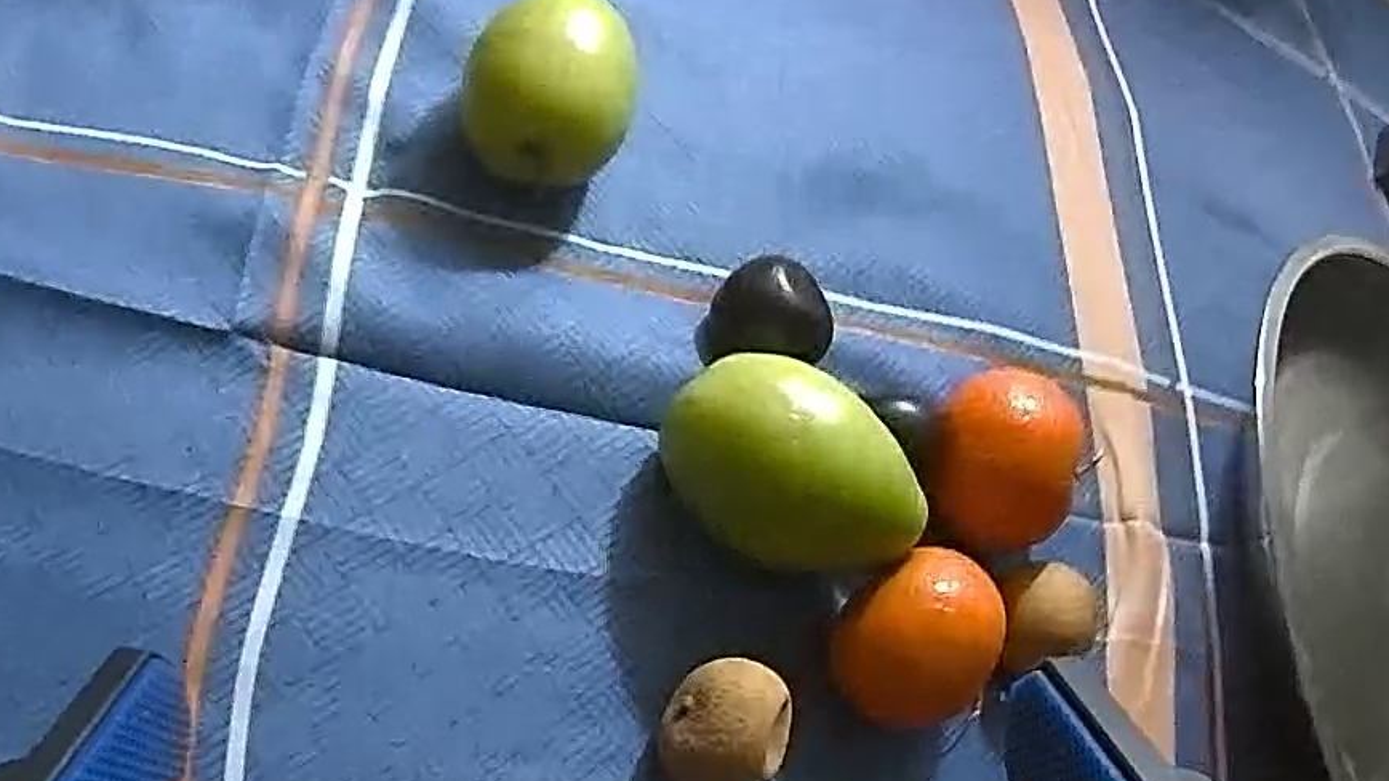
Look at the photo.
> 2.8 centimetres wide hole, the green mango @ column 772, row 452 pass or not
nope
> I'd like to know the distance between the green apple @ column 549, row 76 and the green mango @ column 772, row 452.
The distance is about 8.8 centimetres.
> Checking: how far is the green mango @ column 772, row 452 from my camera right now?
It's about 17.5 centimetres away.
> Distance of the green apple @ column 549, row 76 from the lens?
It's 19.7 centimetres away.
